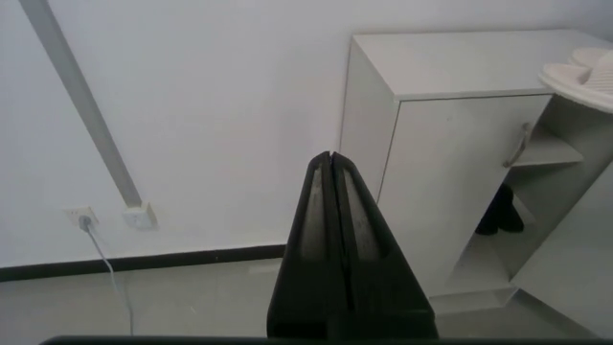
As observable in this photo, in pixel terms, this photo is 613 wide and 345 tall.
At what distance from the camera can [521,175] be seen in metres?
0.894

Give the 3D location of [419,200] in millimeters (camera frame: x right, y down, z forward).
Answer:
(214, 45, 588)

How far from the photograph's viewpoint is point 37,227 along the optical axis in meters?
0.940

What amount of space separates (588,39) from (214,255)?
1.162 meters

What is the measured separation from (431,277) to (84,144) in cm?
95.2

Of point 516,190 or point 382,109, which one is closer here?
point 382,109

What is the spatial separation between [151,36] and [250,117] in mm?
265

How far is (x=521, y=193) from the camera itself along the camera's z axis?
902 millimetres

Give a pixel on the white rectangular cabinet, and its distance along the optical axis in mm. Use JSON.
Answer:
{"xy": [450, 57], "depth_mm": 546}

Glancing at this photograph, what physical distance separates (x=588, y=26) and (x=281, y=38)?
0.716m

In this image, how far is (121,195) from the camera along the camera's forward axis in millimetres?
860

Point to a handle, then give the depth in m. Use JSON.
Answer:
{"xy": [522, 144], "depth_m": 0.527}

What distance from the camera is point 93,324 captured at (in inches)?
38.83

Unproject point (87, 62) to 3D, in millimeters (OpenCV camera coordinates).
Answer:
(-455, -239, 647)

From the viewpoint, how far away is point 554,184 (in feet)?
2.596

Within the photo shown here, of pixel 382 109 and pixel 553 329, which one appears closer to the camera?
pixel 382 109

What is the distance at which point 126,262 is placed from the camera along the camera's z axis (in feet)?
3.530

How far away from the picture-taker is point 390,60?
536 millimetres

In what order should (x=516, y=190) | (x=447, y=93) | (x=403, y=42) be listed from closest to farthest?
1. (x=447, y=93)
2. (x=403, y=42)
3. (x=516, y=190)
